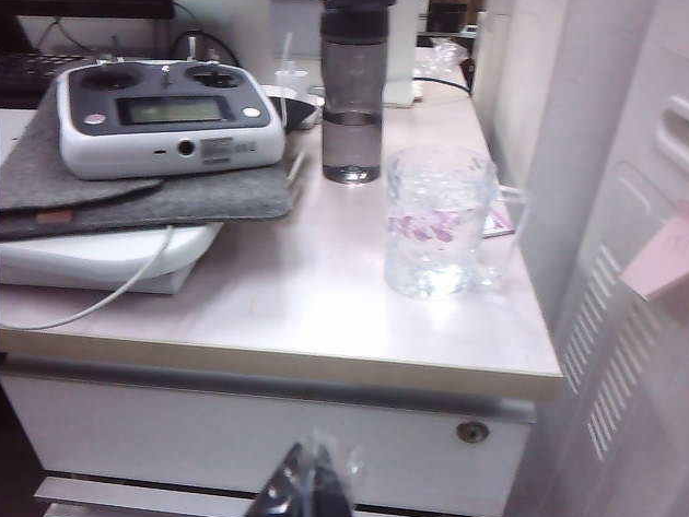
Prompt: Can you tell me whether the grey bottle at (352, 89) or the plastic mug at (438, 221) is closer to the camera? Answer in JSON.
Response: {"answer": "plastic mug"}

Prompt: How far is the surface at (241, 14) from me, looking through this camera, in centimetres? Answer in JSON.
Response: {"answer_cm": 77.3}

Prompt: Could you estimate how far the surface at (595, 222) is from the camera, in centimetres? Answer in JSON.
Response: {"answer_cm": 52.5}

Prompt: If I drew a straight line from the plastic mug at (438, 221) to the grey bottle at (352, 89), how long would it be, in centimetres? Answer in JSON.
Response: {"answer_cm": 24.3}

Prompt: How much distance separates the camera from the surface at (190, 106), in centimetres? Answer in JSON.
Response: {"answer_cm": 41.5}

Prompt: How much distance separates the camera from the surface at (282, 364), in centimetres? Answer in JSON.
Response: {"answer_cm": 34.2}

